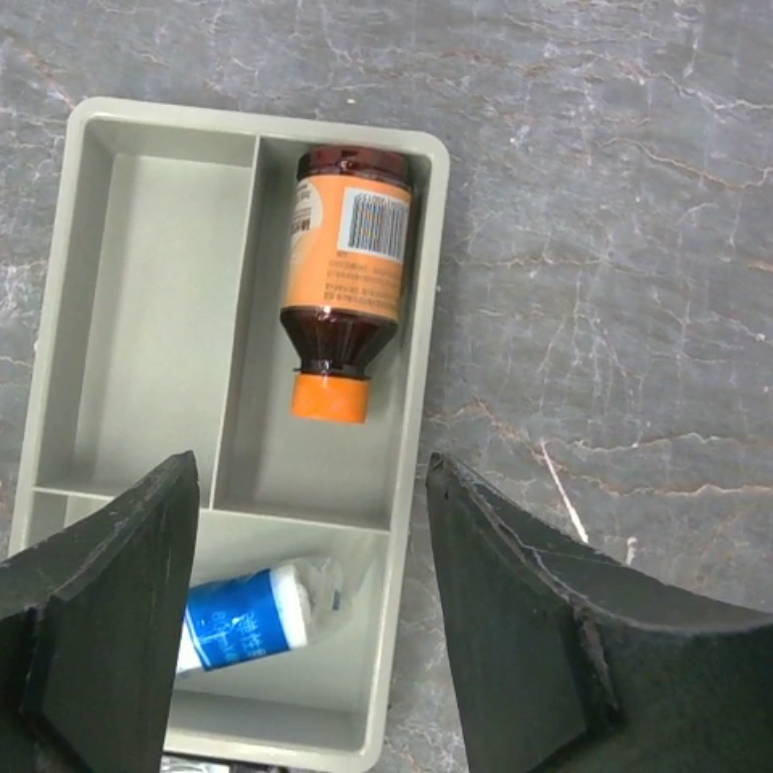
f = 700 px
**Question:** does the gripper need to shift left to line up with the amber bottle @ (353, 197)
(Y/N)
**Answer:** N

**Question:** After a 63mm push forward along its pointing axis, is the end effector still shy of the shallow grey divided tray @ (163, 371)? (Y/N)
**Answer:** Y

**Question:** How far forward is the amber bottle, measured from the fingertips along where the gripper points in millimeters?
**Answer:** roughly 127mm

